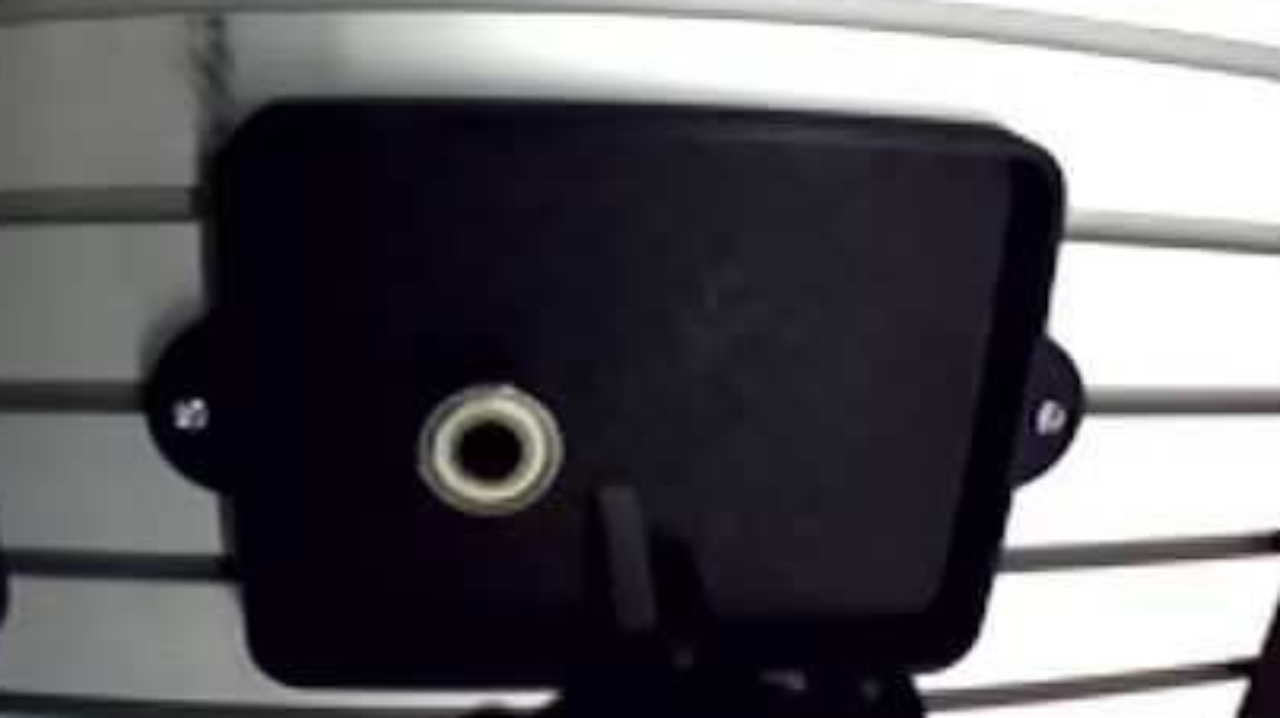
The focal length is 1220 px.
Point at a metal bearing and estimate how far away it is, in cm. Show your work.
Pixel: (487, 440)
Edge pixels: (420, 449), (560, 449)
Size in the image = 560 - 420 = 140 px
Real size: about 3.3 cm
Distance = focal length * real size / size in the image = 1220 * 3.3 / 140 = 28.8 cm
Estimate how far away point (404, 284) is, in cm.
28.7
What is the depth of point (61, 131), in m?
0.273
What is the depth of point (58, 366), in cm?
29.5
